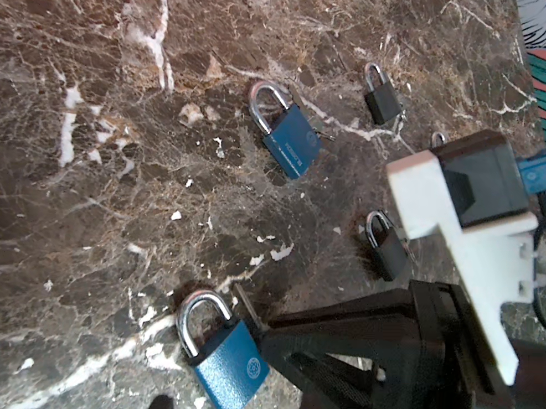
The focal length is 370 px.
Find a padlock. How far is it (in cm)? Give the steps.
Position in the image: (228, 365)
Opposite edges: (190, 294), (249, 400)
Span in the image = sqrt((249 - 190)^2 + (400 - 294)^2) = 121 px
Physical span ≈ 6.2 cm
Distance from the camera = focal length * physical span / span in the image = 370 * 6.2 / 121 = 19.0 cm
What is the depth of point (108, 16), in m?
0.205
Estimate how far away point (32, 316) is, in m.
0.164
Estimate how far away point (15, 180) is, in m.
0.168
